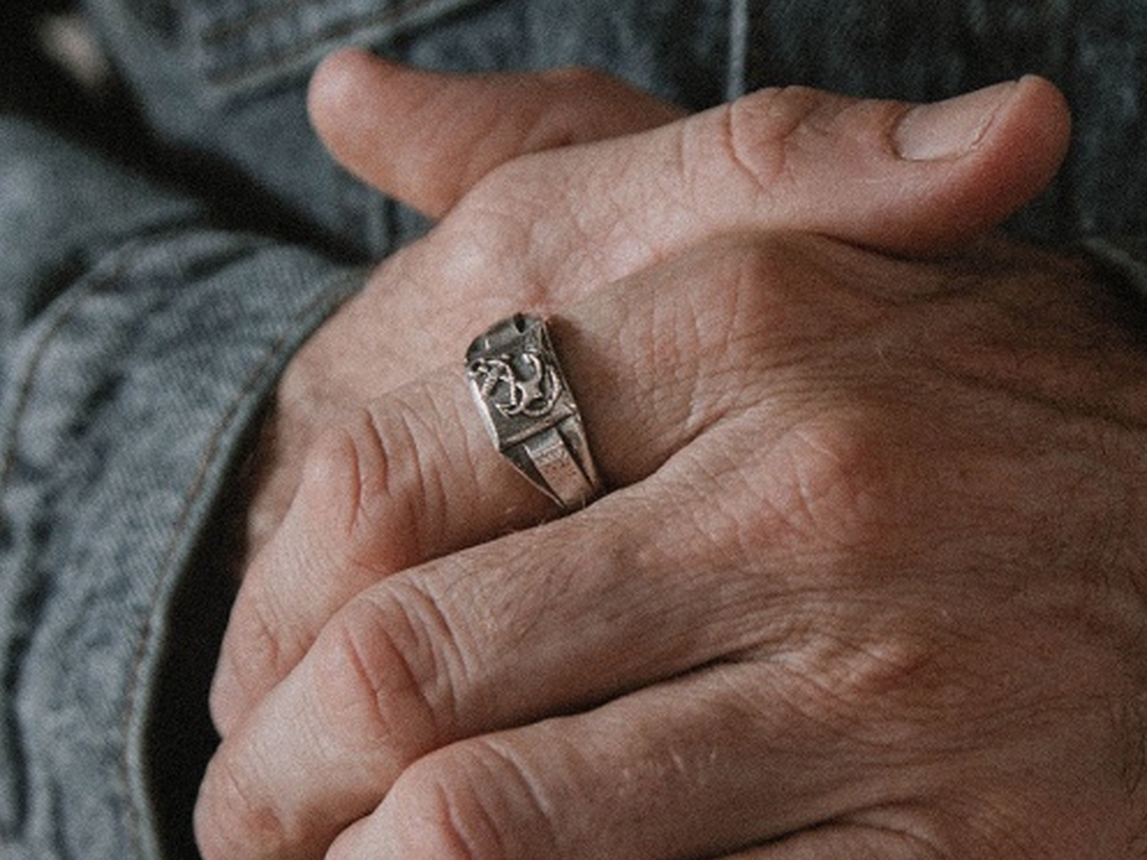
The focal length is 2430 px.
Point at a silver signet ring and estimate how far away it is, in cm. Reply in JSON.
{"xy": [533, 410], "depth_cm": 25.3}
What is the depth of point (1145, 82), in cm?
30.0
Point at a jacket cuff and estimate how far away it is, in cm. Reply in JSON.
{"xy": [130, 581], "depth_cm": 28.3}
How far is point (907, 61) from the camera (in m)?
0.30
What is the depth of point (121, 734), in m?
0.28
